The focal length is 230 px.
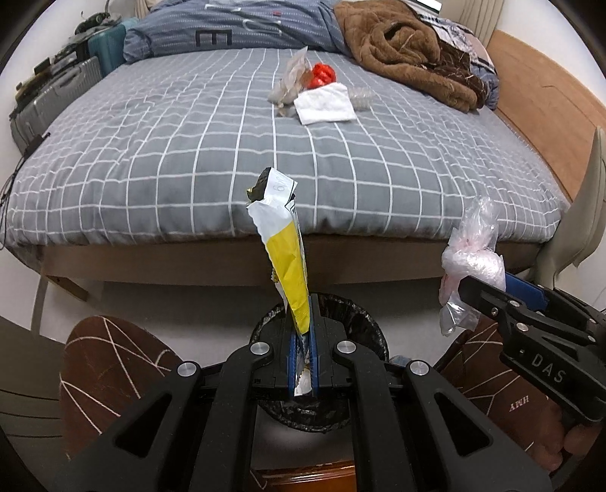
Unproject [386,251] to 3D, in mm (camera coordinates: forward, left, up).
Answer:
(382, -147, -5)

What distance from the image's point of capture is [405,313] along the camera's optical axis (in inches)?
28.87

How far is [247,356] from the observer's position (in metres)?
0.071

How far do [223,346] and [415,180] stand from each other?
0.638 metres

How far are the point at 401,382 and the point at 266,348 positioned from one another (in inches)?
1.92

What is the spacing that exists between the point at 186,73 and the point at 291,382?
2.355 ft

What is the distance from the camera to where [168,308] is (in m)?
0.647

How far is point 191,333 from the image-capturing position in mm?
621

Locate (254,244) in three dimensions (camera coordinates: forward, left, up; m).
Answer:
(0.327, 0.066, 0.006)

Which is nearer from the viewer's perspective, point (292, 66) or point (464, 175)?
point (292, 66)

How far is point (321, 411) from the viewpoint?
1.299 ft

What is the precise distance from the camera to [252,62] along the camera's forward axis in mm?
527

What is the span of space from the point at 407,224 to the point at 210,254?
0.289 meters

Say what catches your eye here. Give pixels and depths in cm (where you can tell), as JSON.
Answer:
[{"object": "round bin", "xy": [369, 329], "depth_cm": 45.5}, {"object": "bag", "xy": [472, 257], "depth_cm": 13.3}, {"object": "chair", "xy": [583, 211]}]

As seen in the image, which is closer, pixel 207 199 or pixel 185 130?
pixel 207 199

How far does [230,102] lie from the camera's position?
34.1cm

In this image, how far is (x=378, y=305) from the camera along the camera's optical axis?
0.740 meters

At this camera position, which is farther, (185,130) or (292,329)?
(185,130)
